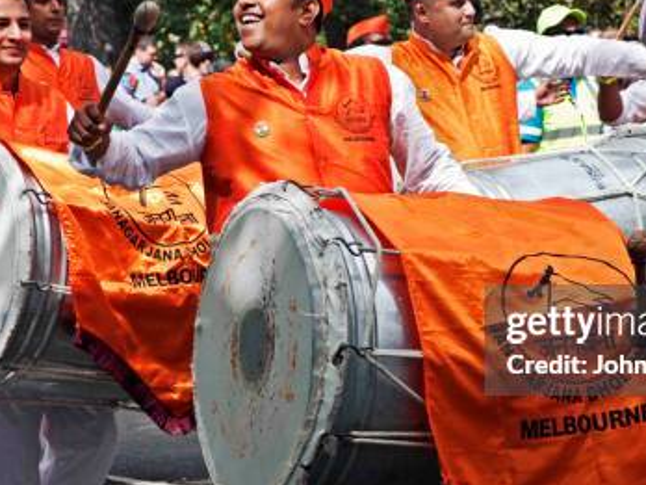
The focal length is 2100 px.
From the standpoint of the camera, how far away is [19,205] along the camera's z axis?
18.8 feet

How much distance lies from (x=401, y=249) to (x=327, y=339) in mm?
271

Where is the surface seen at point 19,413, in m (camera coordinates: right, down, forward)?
(-0.89, 0.50, 6.16)

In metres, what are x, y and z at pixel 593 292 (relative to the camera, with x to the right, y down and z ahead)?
(0.55, 0.10, 4.30)

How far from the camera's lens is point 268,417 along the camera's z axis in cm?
430

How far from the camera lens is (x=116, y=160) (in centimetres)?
520

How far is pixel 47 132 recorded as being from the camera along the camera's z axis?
6891mm

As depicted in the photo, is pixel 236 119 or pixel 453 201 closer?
pixel 453 201

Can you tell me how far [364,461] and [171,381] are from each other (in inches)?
67.4

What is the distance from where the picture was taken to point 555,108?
10767mm

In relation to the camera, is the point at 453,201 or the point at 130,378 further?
the point at 130,378

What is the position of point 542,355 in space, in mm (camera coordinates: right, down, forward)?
(443, 228, 4219)

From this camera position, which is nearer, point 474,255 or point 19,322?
point 474,255

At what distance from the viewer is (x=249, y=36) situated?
17.8ft

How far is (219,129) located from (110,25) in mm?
16965

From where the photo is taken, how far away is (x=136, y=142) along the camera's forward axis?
17.2ft

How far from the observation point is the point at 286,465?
4206mm

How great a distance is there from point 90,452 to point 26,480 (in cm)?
27

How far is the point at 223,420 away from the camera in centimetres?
450

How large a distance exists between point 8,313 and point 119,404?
52 cm

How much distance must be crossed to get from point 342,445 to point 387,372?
17 centimetres
